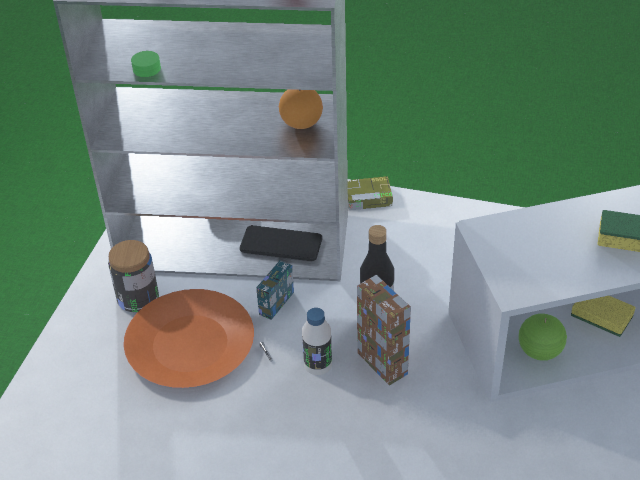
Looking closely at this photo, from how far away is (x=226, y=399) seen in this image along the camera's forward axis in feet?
5.881

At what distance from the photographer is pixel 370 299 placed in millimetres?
1717

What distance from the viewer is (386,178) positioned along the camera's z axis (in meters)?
2.161

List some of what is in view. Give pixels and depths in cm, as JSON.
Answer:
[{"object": "plate", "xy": [188, 338], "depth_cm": 189.0}, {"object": "bottle", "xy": [317, 343], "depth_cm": 176.7}]

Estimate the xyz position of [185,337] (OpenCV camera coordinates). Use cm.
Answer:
(-24.3, 17.6, 189.2)

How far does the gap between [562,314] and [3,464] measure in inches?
39.34

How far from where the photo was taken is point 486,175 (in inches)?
134.62

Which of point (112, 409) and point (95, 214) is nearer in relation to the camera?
point (112, 409)

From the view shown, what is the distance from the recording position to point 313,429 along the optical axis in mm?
1742

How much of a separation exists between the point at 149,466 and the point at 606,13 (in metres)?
3.053

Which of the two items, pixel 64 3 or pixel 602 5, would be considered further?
pixel 602 5

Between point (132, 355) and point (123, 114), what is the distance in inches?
17.06

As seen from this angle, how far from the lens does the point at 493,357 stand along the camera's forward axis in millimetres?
1702

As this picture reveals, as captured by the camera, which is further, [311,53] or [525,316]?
[525,316]

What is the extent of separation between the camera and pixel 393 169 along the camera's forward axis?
11.336 ft

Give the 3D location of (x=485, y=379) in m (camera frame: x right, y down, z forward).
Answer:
(0.280, 0.236, 1.770)

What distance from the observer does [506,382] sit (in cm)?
178.3

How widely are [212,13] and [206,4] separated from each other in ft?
8.732
